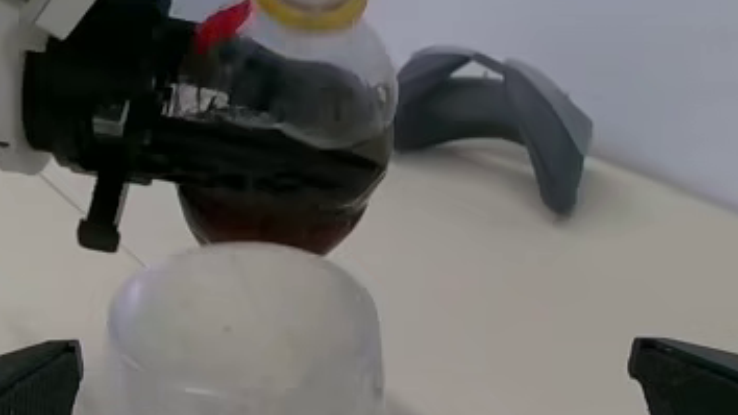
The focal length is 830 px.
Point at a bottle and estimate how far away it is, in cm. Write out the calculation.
Location: (301, 67)
Opposite edges: (193, 67), (394, 86)
Size in the image = sqrt((394 - 193)^2 + (86 - 67)^2) = 202 px
Real size: about 6.1 cm
Depth = focal length * real size / size in the image = 830 * 6.1 / 202 = 25.1 cm
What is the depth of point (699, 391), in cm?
8.8
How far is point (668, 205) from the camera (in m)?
0.671
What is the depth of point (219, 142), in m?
0.248
